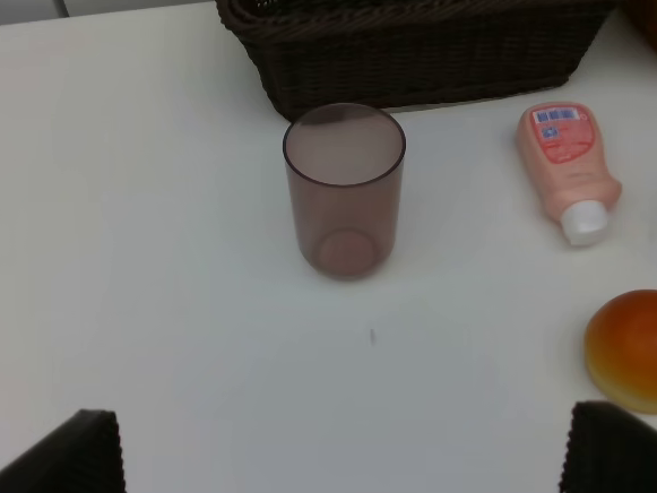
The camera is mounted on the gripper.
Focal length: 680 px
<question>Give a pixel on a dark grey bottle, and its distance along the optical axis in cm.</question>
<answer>not in frame</answer>
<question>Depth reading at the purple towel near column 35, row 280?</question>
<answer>no purple towel in view</answer>
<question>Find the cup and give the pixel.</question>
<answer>column 343, row 189</answer>
